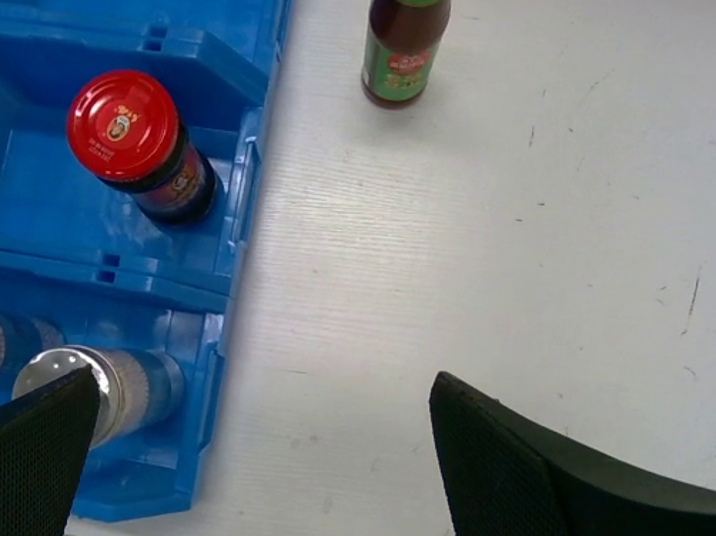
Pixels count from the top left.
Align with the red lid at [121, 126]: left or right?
I'd say left.
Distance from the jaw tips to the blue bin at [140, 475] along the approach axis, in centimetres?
9.0 centimetres more.
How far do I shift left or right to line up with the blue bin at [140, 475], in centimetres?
Should be 10.2 centimetres left.
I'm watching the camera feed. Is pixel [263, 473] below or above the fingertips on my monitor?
In the image, pixel [263, 473] is below the fingertips.
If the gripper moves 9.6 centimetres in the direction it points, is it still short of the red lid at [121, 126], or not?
Yep
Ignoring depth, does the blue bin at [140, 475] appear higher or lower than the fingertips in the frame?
The blue bin at [140, 475] is lower in the frame.
